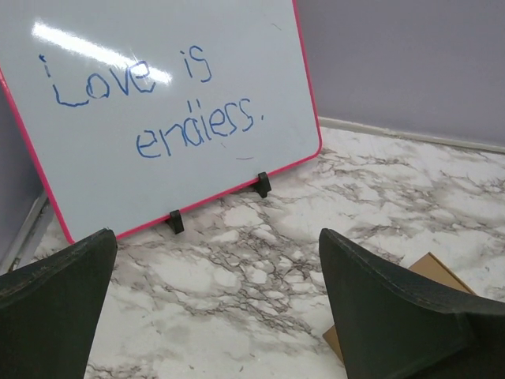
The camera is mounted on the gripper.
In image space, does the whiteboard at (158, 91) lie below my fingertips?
no
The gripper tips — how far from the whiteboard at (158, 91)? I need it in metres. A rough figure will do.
0.34 meters
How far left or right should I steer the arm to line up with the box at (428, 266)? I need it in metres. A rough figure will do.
0.26 meters right
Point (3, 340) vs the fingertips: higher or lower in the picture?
lower
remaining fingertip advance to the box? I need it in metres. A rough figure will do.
0.13 meters
